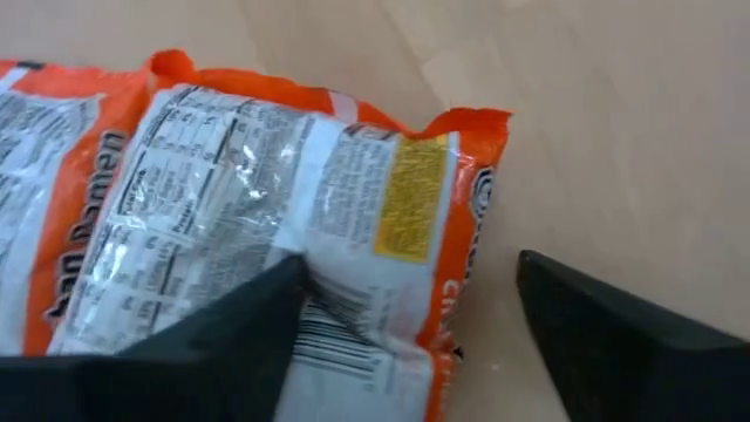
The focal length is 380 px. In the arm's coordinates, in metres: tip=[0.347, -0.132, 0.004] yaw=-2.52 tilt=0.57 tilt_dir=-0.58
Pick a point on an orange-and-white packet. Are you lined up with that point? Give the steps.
Orange-and-white packet: pixel (293, 223)
Going straight down, the gripper lands at: (410, 273)
Offset right in the picture: about -0.026 m
Offset up in the picture: about 0.012 m
Picture right, in the arm's axes = (cos(yaw), sin(yaw)) = (cos(-2.52), sin(-2.52)) = (-0.813, -0.582)
Picture up, in the arm's axes = (-sin(yaw), cos(yaw)) = (0.582, -0.813)
Move = offset right * picture right + offset up * picture up = -0.026 * (-0.813, -0.582) + 0.012 * (0.582, -0.813) = (0.028, 0.005) m
Goal = tip + move = (0.347, -0.132) + (0.028, 0.005) = (0.375, -0.127) m
Distance to move = sqrt(0.028^2 + 0.005^2) = 0.028 m
Lined up (within 0.02 m)? 0.028 >= 0.02, so no
